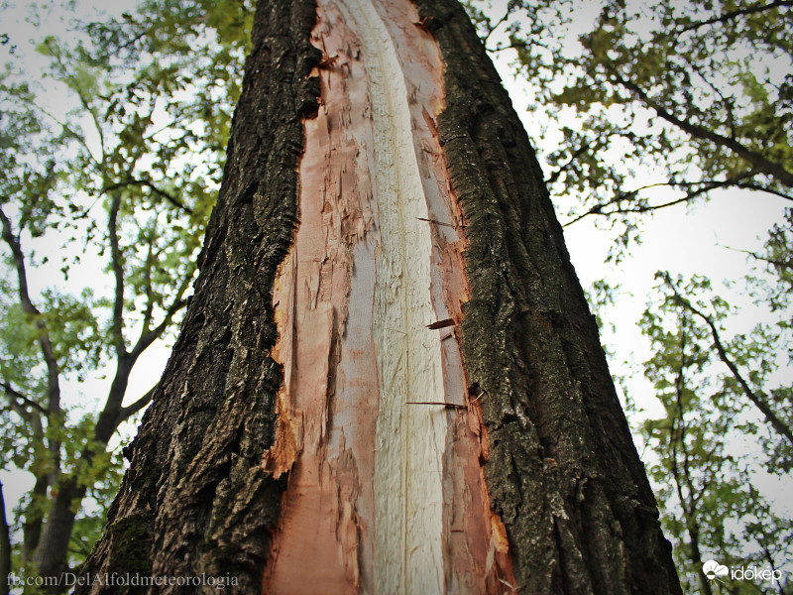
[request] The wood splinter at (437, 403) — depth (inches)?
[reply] 24.8 inches
